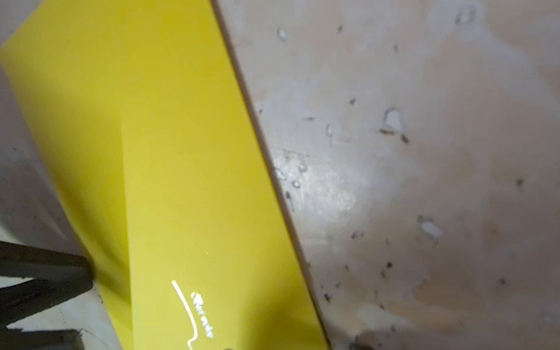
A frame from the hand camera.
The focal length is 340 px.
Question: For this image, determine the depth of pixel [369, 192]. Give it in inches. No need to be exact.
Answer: 3

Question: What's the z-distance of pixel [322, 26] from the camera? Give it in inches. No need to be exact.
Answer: 3

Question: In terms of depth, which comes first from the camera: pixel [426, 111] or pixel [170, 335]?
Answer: pixel [426, 111]

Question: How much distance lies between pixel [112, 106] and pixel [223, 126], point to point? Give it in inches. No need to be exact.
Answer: 2

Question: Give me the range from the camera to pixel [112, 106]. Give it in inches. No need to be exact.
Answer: 5

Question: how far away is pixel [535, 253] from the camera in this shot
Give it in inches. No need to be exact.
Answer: 3

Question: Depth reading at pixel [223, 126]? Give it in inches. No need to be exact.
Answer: 4

